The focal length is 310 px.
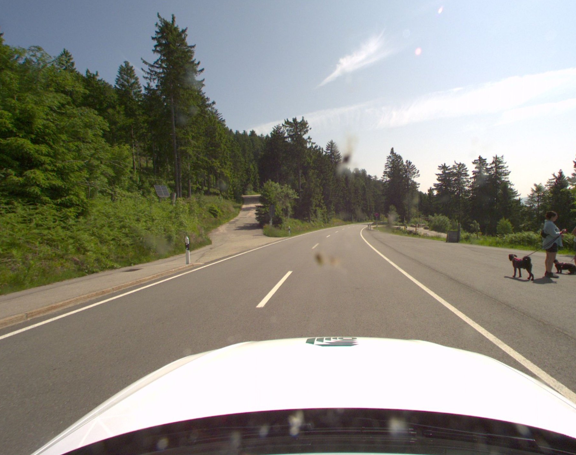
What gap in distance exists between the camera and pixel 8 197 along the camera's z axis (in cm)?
1188

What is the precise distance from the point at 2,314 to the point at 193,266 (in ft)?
19.9

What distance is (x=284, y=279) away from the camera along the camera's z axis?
8451 millimetres

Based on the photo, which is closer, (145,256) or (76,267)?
(76,267)

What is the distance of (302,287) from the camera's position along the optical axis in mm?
7229

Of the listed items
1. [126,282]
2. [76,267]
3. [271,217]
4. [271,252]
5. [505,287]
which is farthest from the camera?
[271,217]

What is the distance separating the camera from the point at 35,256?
10.4 m

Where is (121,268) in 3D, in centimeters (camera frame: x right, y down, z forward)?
(-606, 150, 1254)

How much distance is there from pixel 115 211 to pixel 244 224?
23.5m

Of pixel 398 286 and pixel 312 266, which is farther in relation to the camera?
pixel 312 266

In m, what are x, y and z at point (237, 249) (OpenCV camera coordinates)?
(-2.75, 1.27, 18.47)

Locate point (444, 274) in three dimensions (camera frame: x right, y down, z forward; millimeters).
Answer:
(4363, 1282, 8188)

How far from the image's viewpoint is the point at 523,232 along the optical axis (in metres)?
72.4

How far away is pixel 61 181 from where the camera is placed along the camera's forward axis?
13102mm

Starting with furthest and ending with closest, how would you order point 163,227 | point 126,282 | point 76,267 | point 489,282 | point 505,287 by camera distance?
1. point 163,227
2. point 76,267
3. point 126,282
4. point 489,282
5. point 505,287

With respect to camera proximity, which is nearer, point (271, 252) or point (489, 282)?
point (489, 282)

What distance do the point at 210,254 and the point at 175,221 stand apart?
452 centimetres

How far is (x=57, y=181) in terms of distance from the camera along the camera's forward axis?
12.8 meters

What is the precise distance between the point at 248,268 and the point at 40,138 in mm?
9682

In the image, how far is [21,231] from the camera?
10.7m

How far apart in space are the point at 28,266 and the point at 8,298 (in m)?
2.45

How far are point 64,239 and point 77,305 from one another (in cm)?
664

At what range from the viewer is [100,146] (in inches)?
594
